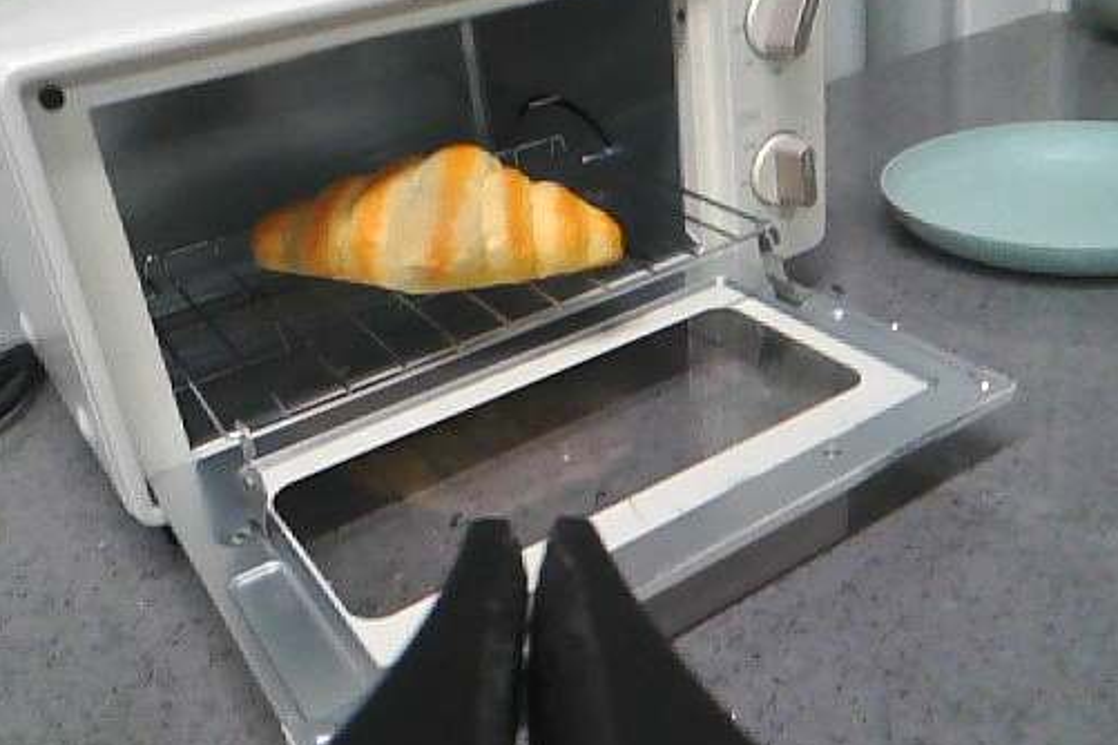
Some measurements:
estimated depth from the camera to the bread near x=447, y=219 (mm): 424
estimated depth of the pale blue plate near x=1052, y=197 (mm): 636
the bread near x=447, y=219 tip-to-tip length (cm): 14.3
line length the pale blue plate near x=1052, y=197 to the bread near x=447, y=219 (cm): 39.5
